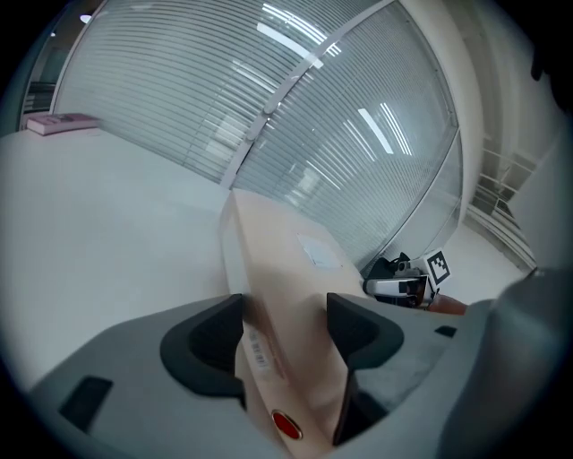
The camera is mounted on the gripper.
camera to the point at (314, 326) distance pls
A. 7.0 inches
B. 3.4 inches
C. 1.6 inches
B
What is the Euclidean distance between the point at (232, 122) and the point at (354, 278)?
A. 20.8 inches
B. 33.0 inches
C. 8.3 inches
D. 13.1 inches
A
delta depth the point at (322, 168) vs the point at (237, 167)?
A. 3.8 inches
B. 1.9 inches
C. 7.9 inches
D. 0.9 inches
A
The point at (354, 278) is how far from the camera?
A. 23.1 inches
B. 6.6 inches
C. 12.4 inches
B
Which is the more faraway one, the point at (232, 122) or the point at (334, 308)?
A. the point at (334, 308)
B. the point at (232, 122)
B
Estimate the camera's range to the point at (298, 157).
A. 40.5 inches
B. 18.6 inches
B
